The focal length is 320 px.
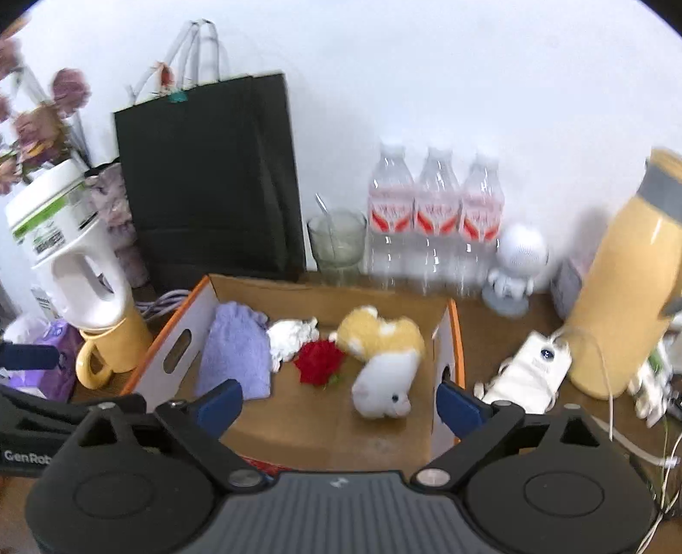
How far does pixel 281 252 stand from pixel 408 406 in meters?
0.250

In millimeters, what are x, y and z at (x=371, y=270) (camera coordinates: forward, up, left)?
(488, 10, -46)

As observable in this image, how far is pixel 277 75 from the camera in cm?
34.7

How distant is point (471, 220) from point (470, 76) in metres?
0.196

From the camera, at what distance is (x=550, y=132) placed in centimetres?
33.9

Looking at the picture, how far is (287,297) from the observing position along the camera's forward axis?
0.402 metres

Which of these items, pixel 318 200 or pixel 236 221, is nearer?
pixel 236 221

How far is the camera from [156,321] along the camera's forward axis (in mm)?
436

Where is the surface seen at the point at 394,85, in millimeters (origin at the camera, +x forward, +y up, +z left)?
(358, 249, -69)

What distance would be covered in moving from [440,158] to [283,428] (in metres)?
0.370

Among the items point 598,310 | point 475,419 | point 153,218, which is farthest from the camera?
point 153,218

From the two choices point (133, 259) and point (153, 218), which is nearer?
point (153, 218)

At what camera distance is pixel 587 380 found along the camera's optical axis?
0.300m

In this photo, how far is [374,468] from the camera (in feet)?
0.871

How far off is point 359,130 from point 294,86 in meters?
0.110

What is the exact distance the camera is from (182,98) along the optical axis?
1.031 feet

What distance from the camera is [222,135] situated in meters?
0.329

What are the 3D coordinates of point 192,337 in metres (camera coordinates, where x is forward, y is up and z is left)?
(0.373, -0.074, 0.190)

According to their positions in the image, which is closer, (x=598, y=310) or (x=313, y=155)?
(x=598, y=310)

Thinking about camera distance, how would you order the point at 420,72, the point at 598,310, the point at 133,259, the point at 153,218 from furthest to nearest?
1. the point at 133,259
2. the point at 153,218
3. the point at 420,72
4. the point at 598,310

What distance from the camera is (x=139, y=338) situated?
366 millimetres

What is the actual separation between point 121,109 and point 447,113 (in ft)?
1.462

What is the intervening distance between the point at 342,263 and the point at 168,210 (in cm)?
26.5
